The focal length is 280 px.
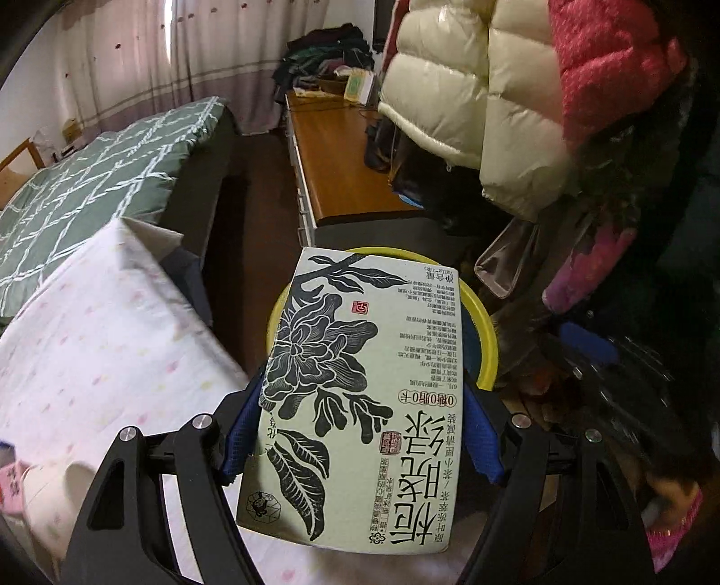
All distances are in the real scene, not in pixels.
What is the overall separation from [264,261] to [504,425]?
1.380m

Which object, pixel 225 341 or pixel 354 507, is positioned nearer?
pixel 354 507

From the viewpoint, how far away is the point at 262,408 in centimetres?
8.4

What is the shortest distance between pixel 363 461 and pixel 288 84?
7.144ft

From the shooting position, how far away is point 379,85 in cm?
117.0

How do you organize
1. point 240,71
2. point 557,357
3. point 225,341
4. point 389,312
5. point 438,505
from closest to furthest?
point 438,505
point 389,312
point 557,357
point 225,341
point 240,71

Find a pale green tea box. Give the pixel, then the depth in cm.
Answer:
[360, 387], 8.9 cm

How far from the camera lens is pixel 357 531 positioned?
61 millimetres

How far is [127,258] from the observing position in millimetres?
218

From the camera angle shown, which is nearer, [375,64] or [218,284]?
[218,284]

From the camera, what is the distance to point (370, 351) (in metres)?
0.096

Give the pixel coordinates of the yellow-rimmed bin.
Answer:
[484,324]

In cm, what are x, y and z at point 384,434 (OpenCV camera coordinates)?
(0.8, 4.4, 8.1)

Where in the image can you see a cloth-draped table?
(90, 360)

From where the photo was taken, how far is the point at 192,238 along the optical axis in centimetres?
86.0

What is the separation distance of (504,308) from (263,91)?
2.714 metres

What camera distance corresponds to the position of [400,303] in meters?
0.106

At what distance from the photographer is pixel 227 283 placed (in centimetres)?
122.4

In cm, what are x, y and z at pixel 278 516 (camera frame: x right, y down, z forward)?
(-2.5, 6.8, 6.3)

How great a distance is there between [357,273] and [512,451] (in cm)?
8.7
